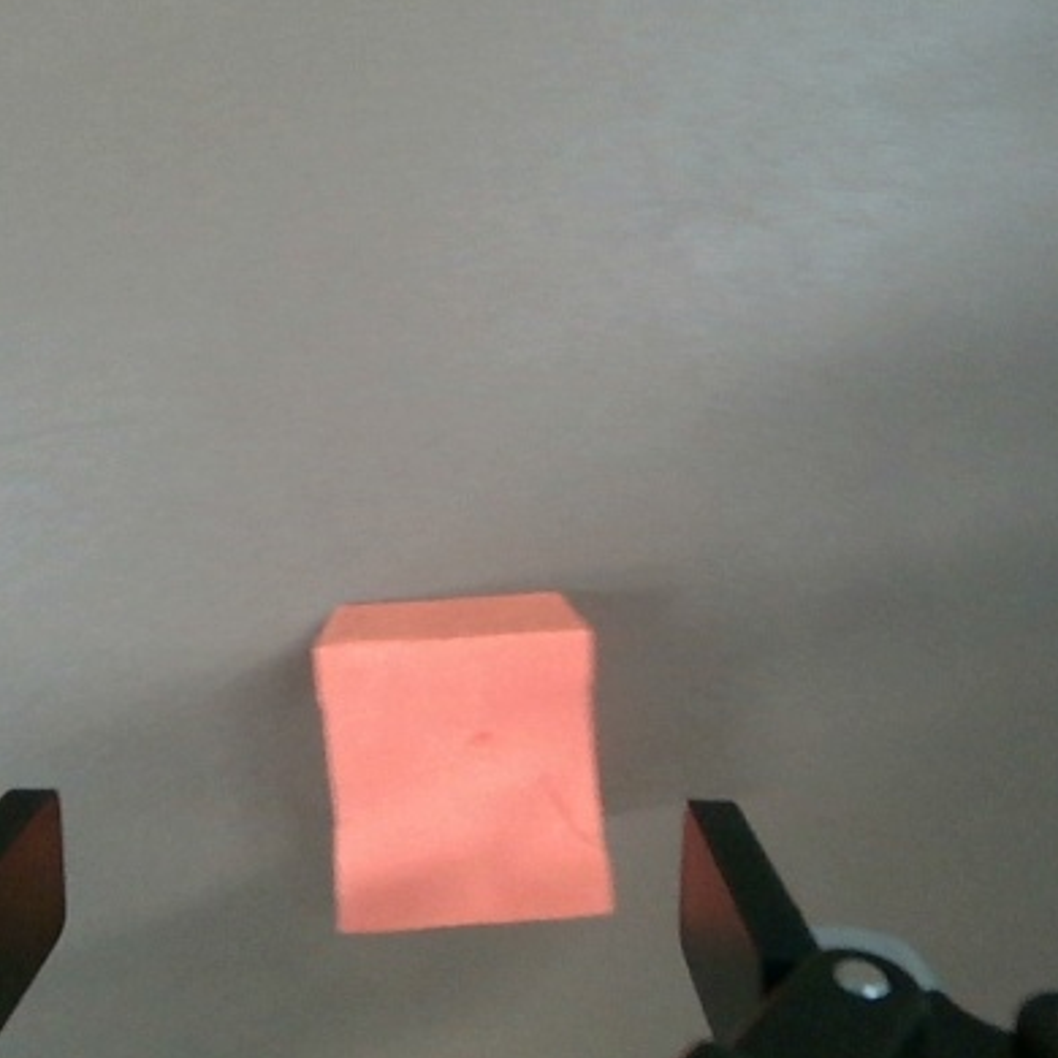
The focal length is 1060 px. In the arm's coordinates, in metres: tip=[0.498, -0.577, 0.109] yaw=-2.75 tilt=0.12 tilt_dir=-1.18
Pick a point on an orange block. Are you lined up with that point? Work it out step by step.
Orange block: pixel (459, 701)
Spot straight below the gripper: (391, 767)
Offset right in the image ≈ 0.015 m
Offset up in the image ≈ 0.013 m
Image right, in the arm's axes = (cos(yaw), sin(yaw)) = (cos(-2.75), sin(-2.75)) = (-0.924, -0.382)
Image up, in the arm's axes = (-sin(yaw), cos(yaw)) = (0.382, -0.924)
Move = offset right * image right + offset up * image up = 0.015 * (-0.924, -0.382) + 0.013 * (0.382, -0.924) = (-0.009, -0.018) m
New position = tip + move = (0.498, -0.577) + (-0.009, -0.018) = (0.489, -0.595) m
Length of the move = sqrt((-0.009)^2 + (-0.018)^2) = 0.02012 m
Lined up (within 0.02 m)? 0.02012 >= 0.02, so no
